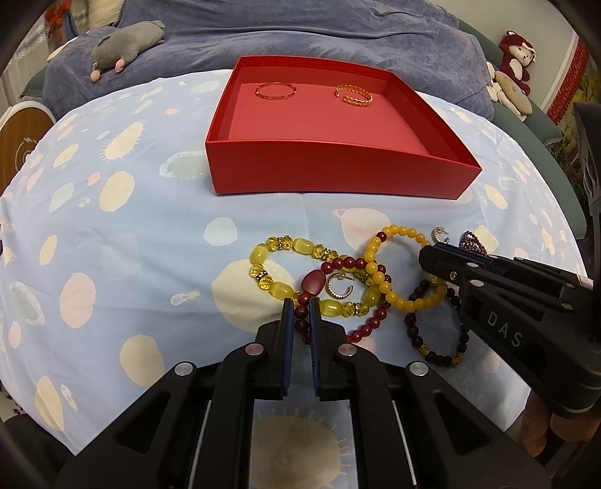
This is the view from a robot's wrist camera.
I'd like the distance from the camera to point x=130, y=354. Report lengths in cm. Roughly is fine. 10
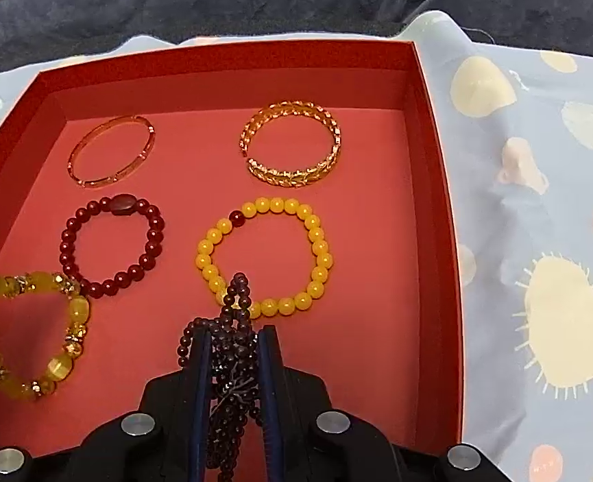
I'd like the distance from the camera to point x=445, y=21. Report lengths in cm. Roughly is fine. 26
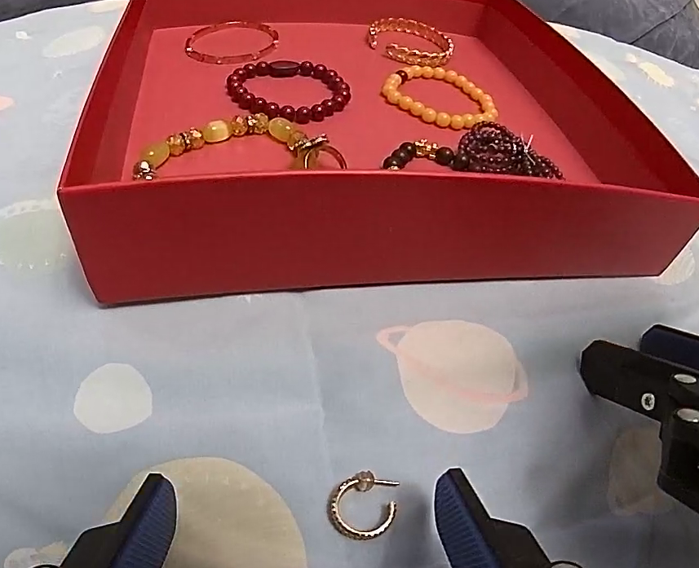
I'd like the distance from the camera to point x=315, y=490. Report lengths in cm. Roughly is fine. 13
